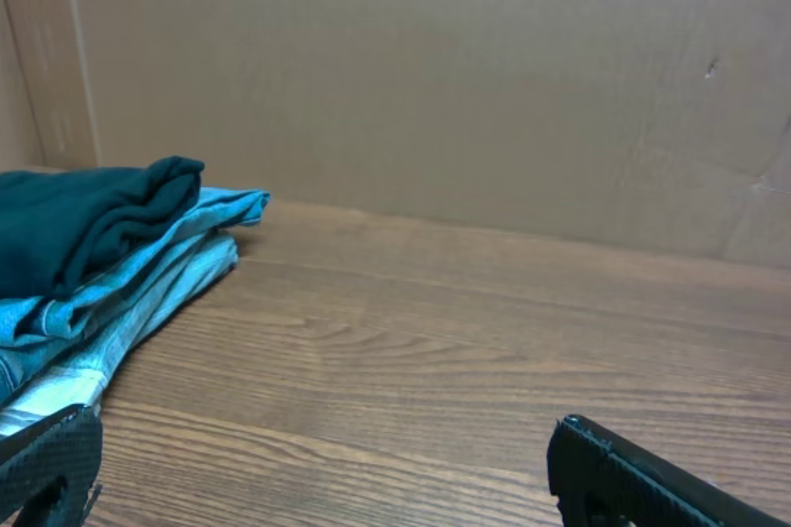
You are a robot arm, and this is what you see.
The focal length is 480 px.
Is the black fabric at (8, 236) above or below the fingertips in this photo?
above
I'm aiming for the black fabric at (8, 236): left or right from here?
left
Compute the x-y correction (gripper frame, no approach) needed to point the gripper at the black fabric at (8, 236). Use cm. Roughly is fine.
left: 18 cm, then down: 3 cm
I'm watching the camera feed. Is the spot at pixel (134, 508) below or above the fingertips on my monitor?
below
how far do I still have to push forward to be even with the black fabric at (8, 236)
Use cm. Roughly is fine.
approx. 17 cm
